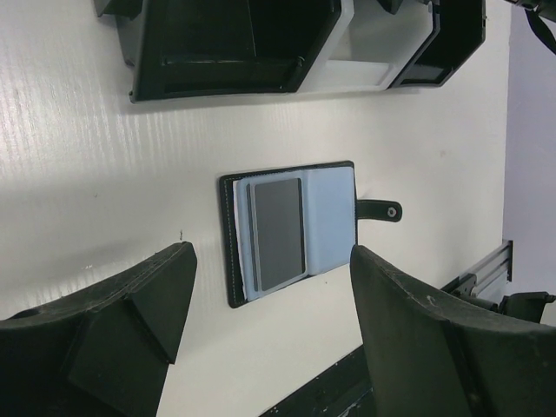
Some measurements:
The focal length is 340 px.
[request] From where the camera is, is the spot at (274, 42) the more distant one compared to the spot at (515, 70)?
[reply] no
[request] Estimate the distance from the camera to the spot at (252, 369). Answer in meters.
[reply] 0.289 m
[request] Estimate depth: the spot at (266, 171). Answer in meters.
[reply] 0.276 m
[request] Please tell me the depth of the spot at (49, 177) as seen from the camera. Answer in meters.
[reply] 0.184 m
